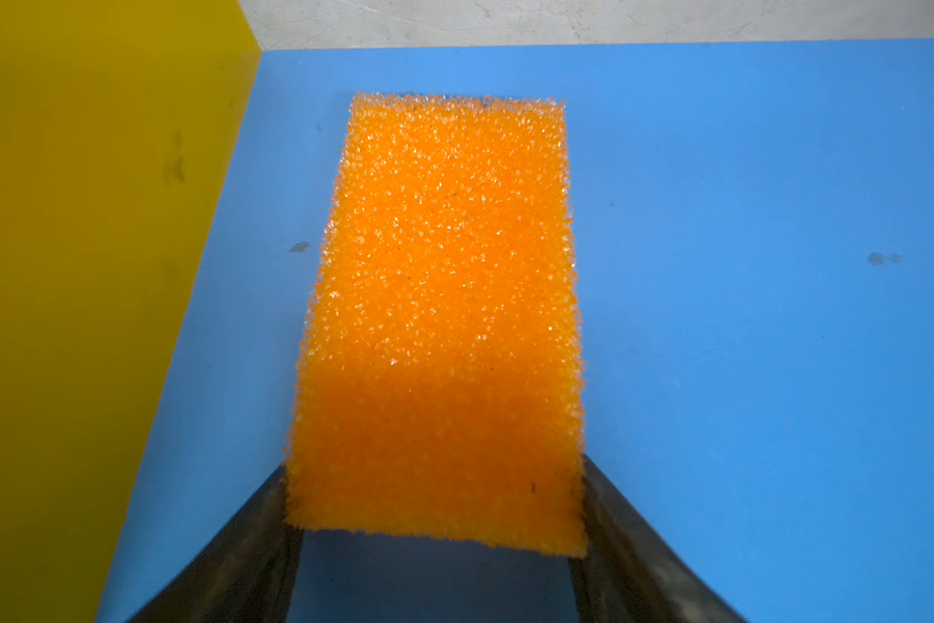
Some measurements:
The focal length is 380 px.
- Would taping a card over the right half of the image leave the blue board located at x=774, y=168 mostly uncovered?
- no
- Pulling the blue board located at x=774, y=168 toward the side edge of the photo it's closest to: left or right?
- right
